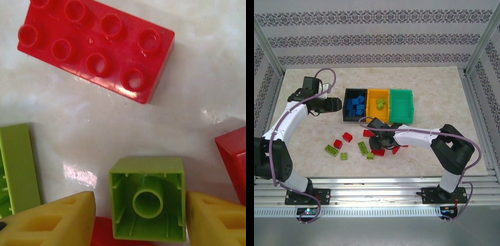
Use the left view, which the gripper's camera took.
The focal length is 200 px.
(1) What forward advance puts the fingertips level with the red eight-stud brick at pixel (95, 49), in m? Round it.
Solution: Something like 0.02 m.
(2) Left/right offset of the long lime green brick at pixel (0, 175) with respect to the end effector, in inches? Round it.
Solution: About 3 in to the left.
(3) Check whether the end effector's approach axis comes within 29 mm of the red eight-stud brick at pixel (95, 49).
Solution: No.
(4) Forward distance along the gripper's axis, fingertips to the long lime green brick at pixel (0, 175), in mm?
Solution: The long lime green brick at pixel (0, 175) is 13 mm ahead.
